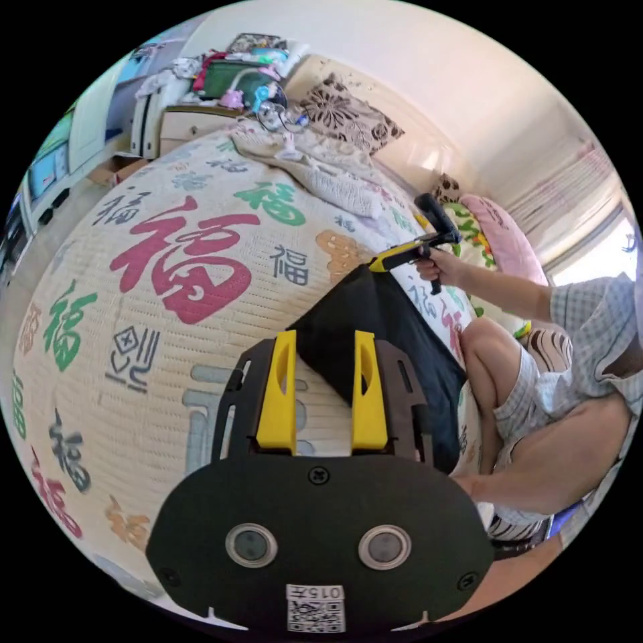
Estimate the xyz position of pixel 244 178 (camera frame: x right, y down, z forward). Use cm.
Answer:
(-18.4, -34.4, 32.4)

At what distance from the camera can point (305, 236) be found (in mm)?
322

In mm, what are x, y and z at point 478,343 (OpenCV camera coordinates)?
(462, 47, 449)

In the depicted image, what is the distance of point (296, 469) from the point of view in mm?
47

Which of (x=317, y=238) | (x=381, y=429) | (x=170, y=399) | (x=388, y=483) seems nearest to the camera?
(x=388, y=483)

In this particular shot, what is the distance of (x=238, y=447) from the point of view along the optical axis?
0.186 ft

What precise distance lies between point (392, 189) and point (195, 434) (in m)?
1.31

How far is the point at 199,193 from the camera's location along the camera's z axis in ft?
0.82

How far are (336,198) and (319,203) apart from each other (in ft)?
0.22

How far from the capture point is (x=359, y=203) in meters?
0.47

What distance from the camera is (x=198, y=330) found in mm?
175

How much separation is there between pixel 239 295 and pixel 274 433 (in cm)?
19.2

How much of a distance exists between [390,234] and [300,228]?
0.35 metres

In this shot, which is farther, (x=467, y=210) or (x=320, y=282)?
(x=467, y=210)

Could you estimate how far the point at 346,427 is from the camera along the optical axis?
20.7 cm

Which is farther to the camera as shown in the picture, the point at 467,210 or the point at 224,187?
the point at 467,210

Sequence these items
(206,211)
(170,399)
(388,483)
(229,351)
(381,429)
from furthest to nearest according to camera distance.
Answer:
(206,211) > (229,351) > (170,399) > (381,429) > (388,483)

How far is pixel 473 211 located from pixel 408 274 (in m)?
1.17

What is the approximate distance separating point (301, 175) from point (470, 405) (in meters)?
0.77

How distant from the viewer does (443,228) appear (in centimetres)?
28.9

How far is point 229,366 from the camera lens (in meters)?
0.18

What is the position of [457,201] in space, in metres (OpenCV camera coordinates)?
(1.070, -1.021, 1.076)

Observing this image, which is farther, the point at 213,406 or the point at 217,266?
the point at 217,266
